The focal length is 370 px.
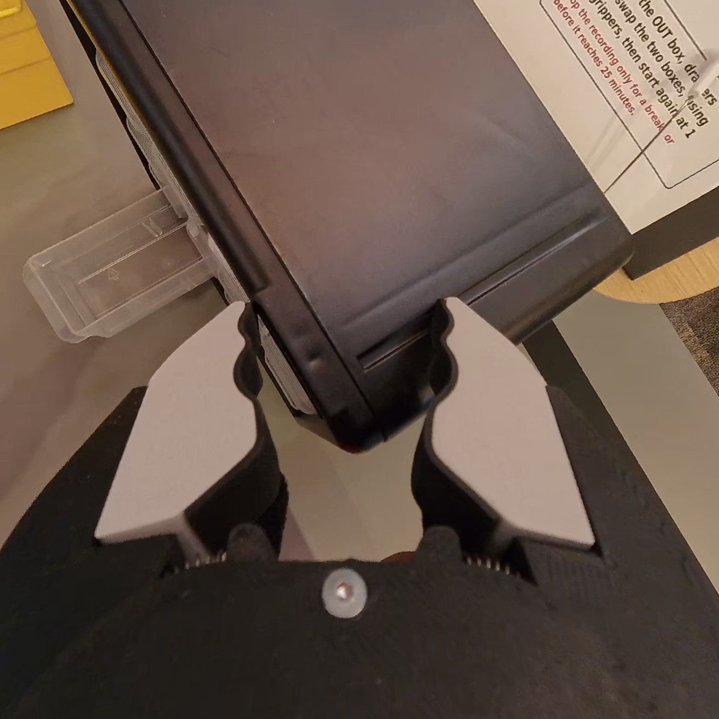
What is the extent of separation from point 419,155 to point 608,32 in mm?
148

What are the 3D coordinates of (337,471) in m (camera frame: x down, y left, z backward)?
(0.098, 0.021, -0.338)

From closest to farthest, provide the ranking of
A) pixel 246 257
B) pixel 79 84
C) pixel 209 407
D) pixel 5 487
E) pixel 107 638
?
pixel 107 638, pixel 209 407, pixel 246 257, pixel 5 487, pixel 79 84

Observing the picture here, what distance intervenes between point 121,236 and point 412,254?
0.299 metres

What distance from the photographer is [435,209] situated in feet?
0.481

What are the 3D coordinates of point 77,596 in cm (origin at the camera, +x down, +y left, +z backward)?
(3.3, 3.9, -5.2)

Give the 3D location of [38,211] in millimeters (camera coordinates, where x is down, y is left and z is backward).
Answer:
(-129, 279, -300)

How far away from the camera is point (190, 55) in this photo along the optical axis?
0.424 feet

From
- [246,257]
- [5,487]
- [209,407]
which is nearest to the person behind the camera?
[209,407]

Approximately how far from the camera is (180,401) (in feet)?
0.271

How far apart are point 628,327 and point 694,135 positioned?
287 millimetres

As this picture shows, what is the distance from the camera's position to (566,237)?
16.1 centimetres

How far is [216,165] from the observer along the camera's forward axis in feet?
0.417

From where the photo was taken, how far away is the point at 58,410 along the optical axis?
289mm

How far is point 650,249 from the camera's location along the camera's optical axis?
0.215 meters

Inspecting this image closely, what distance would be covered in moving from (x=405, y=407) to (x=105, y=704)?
105 millimetres

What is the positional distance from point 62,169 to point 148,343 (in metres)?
0.177

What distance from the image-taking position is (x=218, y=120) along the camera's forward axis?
0.423ft

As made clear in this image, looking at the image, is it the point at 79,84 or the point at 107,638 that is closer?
the point at 107,638

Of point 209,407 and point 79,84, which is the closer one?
point 209,407

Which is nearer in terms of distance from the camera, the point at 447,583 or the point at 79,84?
the point at 447,583

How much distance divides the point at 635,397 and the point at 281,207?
454 millimetres

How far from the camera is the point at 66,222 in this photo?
0.305 m
